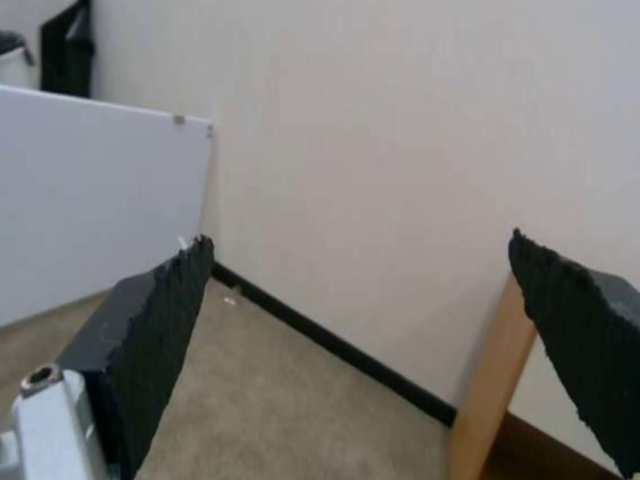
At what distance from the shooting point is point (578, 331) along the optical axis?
92mm

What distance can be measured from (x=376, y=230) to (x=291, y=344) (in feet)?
1.29

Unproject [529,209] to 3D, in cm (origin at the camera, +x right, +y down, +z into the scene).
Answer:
(56.4, -6.1, 95.5)

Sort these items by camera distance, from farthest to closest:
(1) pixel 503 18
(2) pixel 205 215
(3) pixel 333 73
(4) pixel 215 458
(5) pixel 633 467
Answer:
(2) pixel 205 215
(3) pixel 333 73
(1) pixel 503 18
(4) pixel 215 458
(5) pixel 633 467

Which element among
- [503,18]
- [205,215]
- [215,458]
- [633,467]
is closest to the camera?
[633,467]

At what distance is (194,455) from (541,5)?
1.13 metres

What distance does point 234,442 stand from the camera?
2.680 ft

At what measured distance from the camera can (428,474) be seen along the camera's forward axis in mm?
947

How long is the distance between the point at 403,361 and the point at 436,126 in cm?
55.1

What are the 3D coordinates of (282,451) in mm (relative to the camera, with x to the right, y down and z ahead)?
(-87, 371, 843)

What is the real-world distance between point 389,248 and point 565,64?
0.57 metres

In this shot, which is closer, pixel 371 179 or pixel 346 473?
pixel 346 473

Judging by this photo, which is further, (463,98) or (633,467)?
(463,98)

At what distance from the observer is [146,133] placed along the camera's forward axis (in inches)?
40.58

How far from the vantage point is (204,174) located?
1297 millimetres

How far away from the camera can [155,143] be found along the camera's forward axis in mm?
1062

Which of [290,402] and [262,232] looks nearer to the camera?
[290,402]

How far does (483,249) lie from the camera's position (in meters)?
1.01

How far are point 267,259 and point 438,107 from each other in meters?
0.66

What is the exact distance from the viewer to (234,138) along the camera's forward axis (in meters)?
1.25

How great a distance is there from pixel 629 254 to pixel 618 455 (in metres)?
1.08

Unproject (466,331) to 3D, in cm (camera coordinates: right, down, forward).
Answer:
(43.9, 20.5, 106.1)

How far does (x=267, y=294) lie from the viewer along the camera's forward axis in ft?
4.20
